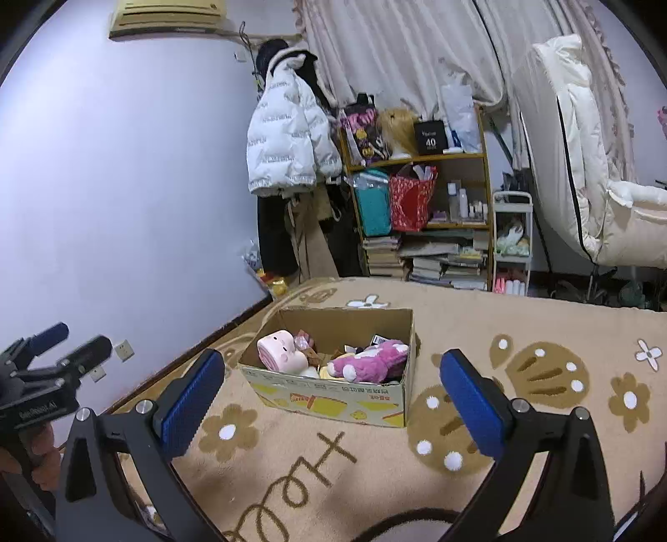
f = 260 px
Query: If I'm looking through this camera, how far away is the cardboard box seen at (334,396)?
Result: 0.307 m.
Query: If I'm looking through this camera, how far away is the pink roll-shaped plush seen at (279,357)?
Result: 0.353 m.
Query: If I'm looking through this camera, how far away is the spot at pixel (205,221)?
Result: 1.235 m.
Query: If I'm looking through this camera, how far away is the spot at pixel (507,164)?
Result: 1.016 m.
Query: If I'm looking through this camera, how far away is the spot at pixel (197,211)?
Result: 1.192 m.
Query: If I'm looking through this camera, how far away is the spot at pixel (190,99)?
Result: 1.013 m.
